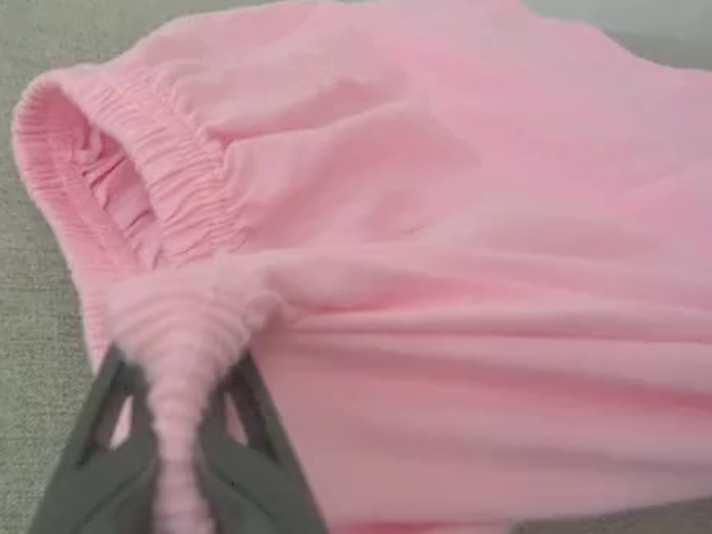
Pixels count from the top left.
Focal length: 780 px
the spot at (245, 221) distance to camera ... 18.9 centimetres
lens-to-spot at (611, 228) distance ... 23.8 centimetres
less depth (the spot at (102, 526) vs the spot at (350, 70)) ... the spot at (102, 526)
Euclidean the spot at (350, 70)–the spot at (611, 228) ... 9.9 centimetres
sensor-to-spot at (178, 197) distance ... 18.3 centimetres
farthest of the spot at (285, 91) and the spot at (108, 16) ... the spot at (108, 16)
